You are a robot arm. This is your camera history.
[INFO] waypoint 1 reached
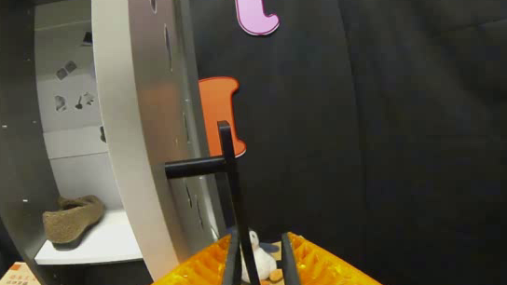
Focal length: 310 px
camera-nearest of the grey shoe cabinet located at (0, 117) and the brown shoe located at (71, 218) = the grey shoe cabinet
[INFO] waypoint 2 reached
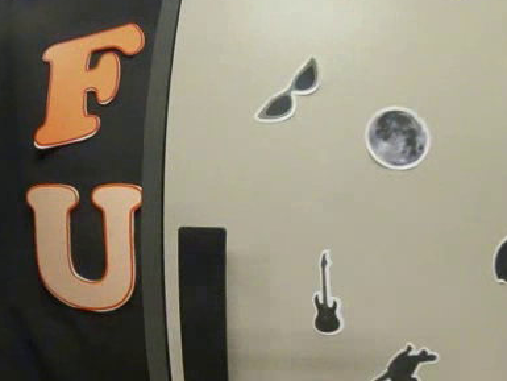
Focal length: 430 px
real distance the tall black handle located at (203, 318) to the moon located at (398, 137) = 196 mm
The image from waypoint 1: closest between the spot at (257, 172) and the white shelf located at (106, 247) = the white shelf located at (106, 247)
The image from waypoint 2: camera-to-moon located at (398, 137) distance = 288 mm
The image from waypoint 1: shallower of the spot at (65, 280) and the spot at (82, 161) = the spot at (65, 280)
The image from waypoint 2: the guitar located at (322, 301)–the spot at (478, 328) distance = 121 mm
